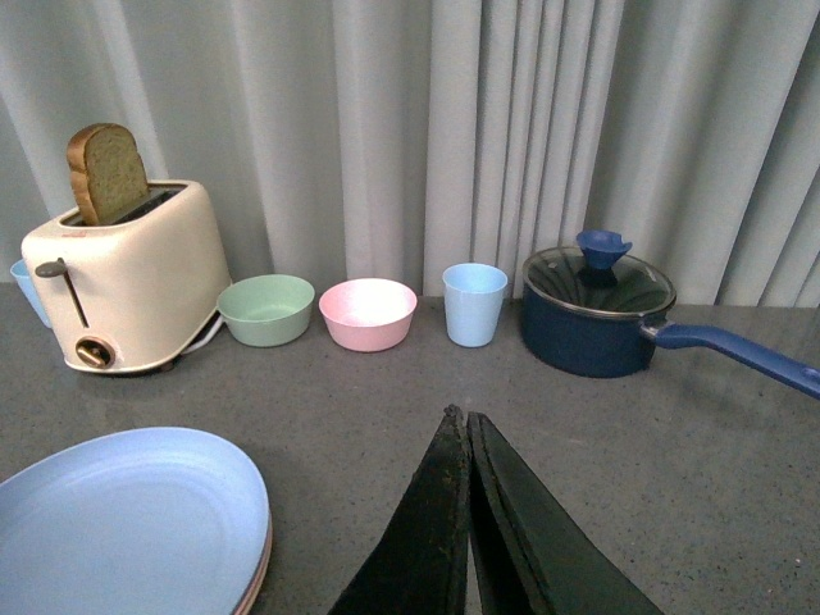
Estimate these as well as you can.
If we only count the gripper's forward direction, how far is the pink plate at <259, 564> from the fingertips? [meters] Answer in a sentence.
Measured along the approach axis, the fingertips are short of the pink plate at <259, 564> by 0.124 m.
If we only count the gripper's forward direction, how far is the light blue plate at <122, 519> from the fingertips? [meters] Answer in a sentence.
Measured along the approach axis, the fingertips are short of the light blue plate at <122, 519> by 0.175 m.
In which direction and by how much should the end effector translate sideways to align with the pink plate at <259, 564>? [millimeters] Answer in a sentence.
The lateral move that lines the hand up with the pink plate at <259, 564> is 105 mm left.
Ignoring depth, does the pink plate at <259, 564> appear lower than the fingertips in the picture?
Yes.
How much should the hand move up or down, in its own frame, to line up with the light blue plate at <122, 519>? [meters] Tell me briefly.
You'd move 0.254 m down.
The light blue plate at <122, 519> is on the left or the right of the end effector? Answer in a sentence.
Aligning the TCP with the light blue plate at <122, 519> requires a shift to the left.
